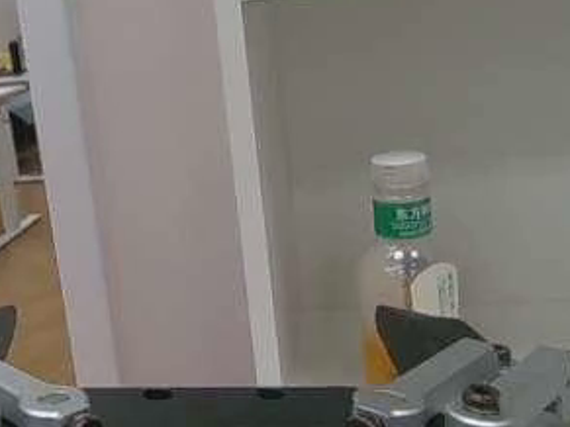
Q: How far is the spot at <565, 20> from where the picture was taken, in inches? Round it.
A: approx. 29 in
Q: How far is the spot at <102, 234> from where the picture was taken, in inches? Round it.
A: approx. 32 in
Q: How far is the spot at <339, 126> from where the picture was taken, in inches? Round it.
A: approx. 30 in
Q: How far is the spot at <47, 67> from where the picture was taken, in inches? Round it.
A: approx. 30 in
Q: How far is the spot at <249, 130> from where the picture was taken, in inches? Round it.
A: approx. 21 in
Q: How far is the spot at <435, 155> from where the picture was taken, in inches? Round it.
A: approx. 30 in
